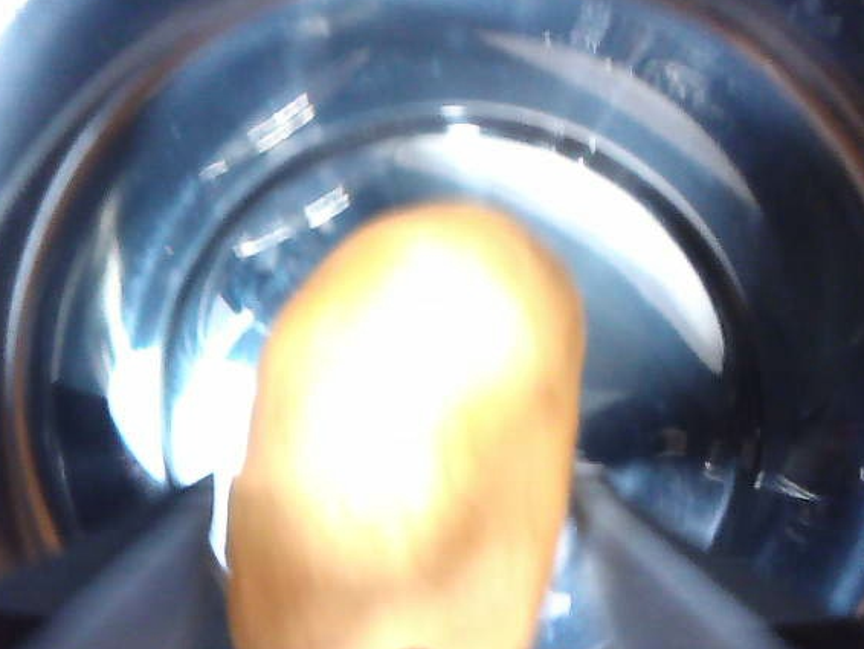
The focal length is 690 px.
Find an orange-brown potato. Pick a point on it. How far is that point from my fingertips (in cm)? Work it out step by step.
Where the fingertips would meet: at (405, 477), depth ≈ 13.4 cm
Orange-brown potato: at (399, 498), depth ≈ 10.0 cm
Ahead = object depth - fingertip depth = 10.0 - 13.4 = -3.4 cm
Right of the fingertips ≈ -0.1 cm
Down from the fingertips ≈ -0.3 cm
Straight-line distance = √(ahead² + right² + down²) = √((-3.4)² + (-0.1)² + (-0.3)²) = 3.4 cm
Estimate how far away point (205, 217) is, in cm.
15.5
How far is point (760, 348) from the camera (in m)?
0.15
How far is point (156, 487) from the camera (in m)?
0.16
